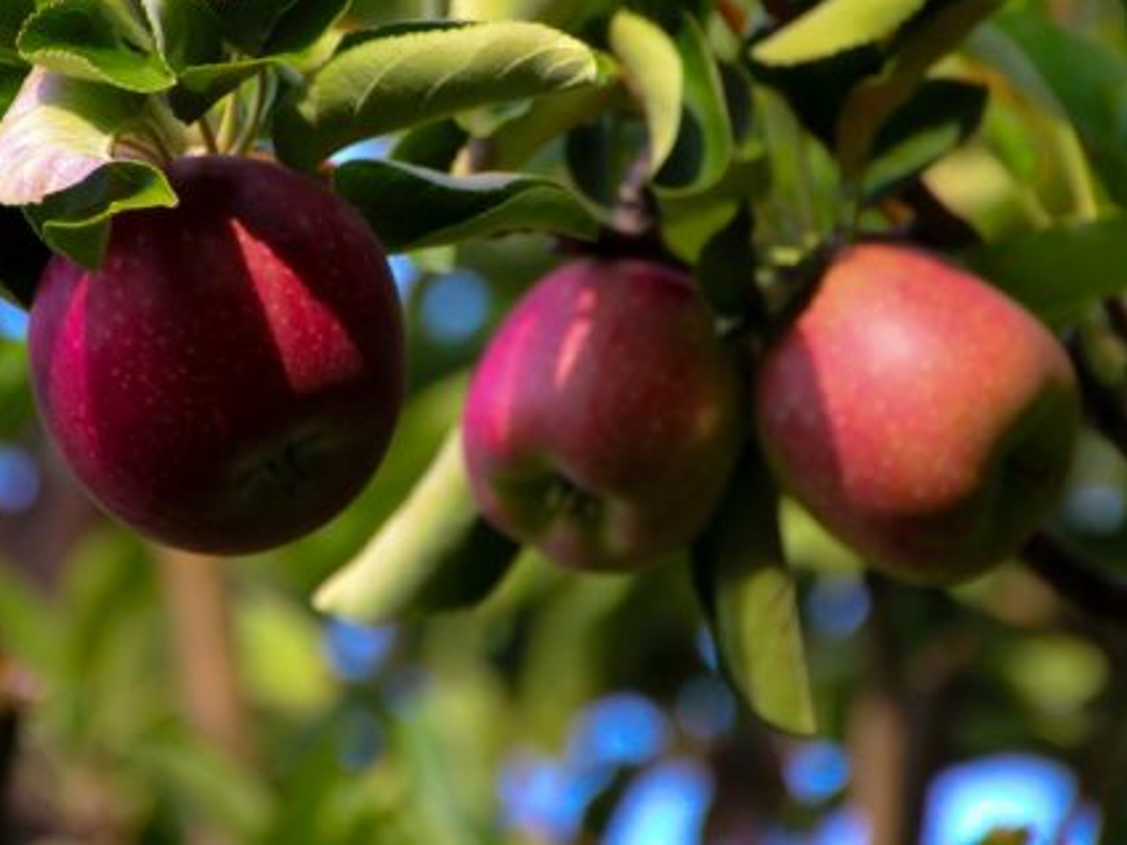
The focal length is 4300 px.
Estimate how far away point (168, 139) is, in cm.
81.4
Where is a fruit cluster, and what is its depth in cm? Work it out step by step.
Pixel: (556, 397)
Edge pixels: (38, 349), (1075, 429)
Span in the image = sqrt((1075 - 38)**2 + (429 - 349)**2) = 1040 px
True span ~ 21.1 cm
Depth = focal length * true span / span in the image = 4300 * 21.1 / 1040 = 87.2 cm
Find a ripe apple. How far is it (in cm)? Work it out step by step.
Pixel: (224, 360)
Edge pixels: (144, 532), (307, 179)
Span in the image = sqrt((307 - 144)**2 + (532 - 179)**2) = 389 px
True span ~ 7.1 cm
Depth = focal length * true span / span in the image = 4300 * 7.1 / 389 = 78.5 cm
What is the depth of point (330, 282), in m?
0.782
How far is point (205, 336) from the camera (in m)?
0.775
